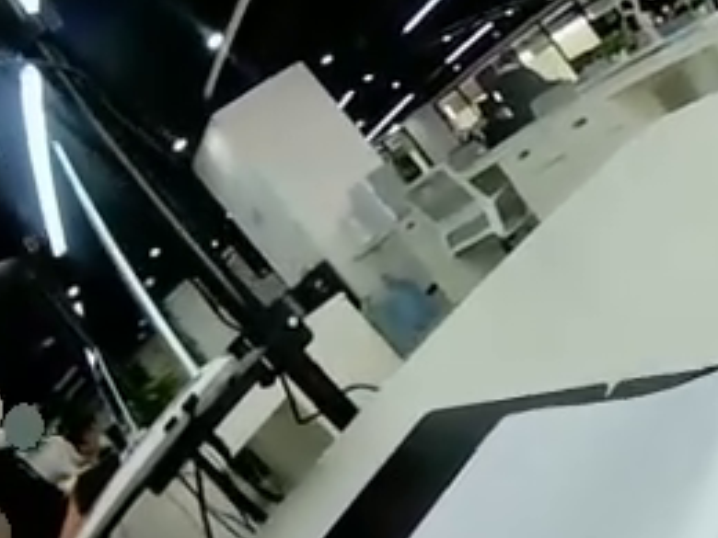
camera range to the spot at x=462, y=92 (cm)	543
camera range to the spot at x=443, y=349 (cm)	55
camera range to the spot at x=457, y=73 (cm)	560
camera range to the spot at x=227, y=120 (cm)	465
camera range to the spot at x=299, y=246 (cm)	458
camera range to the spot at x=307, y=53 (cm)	516
